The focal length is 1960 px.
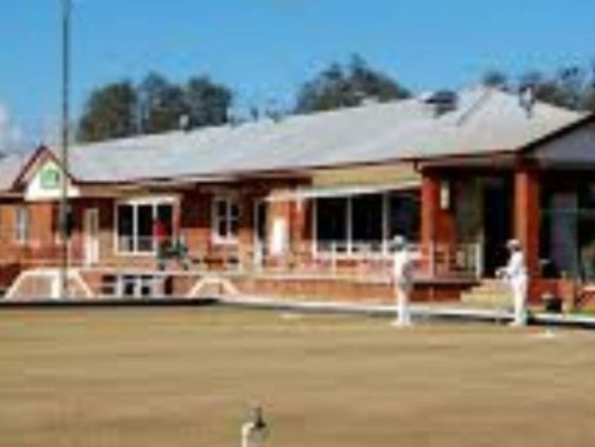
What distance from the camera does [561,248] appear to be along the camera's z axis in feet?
169

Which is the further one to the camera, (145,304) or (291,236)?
(291,236)

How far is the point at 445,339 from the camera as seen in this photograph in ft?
97.5

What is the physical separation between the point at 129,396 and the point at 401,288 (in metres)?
15.4

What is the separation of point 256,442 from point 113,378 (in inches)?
266

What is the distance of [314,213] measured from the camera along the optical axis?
54876 mm

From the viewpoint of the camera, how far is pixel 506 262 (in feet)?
162

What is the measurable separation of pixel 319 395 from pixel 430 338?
1106cm

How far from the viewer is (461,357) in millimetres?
25325

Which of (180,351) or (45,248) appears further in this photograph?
(45,248)

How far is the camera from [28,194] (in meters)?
69.5

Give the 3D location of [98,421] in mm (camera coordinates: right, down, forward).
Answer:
(-1663, 1647, 16421)

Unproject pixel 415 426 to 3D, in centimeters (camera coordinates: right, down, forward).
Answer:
(97, 167, 1621)

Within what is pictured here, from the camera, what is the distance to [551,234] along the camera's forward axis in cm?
5139

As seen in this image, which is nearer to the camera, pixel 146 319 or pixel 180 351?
pixel 180 351

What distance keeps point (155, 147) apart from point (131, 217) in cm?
445

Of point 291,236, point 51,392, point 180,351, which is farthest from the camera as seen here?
point 291,236

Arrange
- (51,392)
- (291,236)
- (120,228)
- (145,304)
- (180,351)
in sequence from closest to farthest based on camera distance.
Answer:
(51,392) < (180,351) < (145,304) < (291,236) < (120,228)

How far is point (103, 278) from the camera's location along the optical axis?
204 feet

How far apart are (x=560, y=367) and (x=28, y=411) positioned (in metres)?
8.26

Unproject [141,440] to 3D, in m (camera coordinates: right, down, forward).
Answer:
(-1.19, 1.65, 15.00)

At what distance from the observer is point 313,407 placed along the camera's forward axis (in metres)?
17.7

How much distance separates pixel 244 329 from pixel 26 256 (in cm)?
3753
